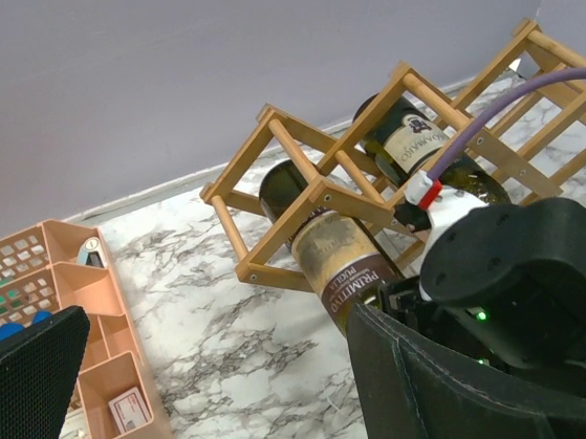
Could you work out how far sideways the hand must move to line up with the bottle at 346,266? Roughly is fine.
Right by 10 cm
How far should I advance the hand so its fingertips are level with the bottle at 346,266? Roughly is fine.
Approx. 16 cm
